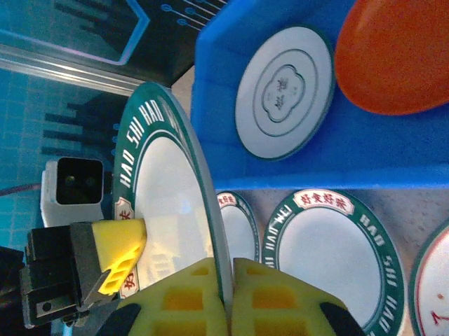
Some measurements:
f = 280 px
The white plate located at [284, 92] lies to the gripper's right.
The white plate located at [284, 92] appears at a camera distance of 358 millimeters.
